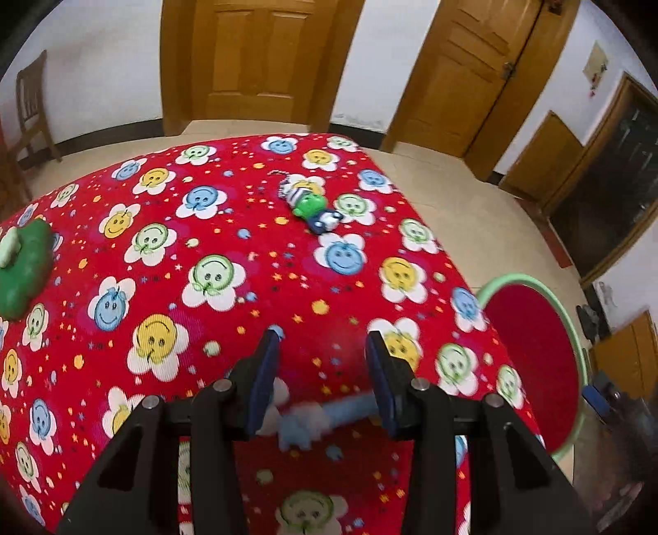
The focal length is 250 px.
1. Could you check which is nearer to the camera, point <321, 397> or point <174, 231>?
Point <321, 397>
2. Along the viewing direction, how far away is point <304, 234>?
Approximately 0.178 m
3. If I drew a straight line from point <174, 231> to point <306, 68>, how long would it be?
Approximately 1.470 m
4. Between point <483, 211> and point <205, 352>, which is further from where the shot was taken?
Point <483, 211>
